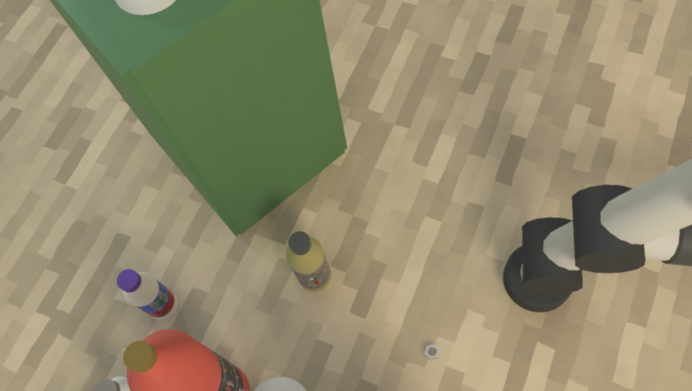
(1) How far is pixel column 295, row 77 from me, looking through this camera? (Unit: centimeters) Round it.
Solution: 82 centimetres
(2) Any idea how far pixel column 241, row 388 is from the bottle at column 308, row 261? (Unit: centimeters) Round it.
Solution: 20 centimetres
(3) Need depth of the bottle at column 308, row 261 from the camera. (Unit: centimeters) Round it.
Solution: 87 centimetres
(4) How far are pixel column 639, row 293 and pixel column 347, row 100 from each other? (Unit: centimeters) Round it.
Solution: 56 centimetres
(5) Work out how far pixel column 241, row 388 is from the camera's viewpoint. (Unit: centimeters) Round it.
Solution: 87 centimetres
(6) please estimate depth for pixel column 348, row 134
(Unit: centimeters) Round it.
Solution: 109 centimetres
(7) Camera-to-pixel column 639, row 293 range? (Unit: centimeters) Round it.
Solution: 93 centimetres
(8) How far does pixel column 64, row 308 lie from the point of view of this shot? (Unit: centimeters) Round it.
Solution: 100 centimetres
